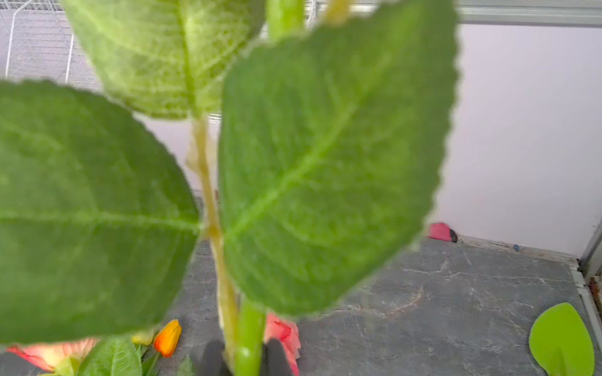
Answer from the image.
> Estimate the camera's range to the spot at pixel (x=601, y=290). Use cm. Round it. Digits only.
73
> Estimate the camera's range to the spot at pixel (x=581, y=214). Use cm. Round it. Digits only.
70
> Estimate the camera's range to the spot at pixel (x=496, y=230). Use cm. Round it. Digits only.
75
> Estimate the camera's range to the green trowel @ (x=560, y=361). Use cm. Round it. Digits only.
64
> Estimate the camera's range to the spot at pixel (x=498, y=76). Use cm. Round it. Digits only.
58
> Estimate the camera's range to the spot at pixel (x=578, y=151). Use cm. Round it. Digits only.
63
